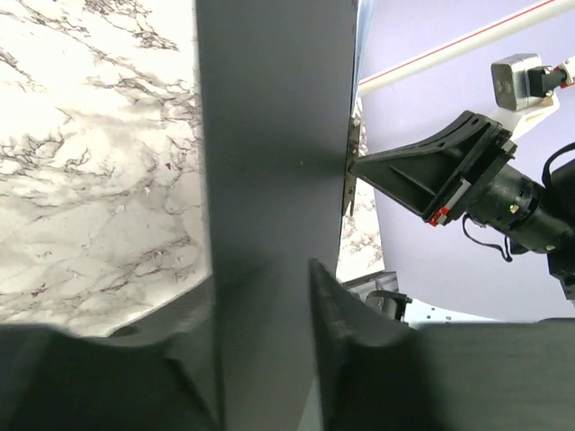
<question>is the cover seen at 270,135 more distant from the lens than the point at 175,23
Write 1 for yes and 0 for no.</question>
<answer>0</answer>
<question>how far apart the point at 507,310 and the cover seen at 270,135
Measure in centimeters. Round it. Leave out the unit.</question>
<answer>83</answer>
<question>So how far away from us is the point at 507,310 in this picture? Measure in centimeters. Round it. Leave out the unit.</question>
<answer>77</answer>
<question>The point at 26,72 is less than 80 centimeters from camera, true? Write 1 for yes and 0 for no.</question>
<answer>1</answer>
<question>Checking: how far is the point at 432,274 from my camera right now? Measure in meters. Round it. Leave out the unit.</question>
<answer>0.86</answer>
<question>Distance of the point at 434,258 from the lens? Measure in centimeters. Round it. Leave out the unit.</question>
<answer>85</answer>
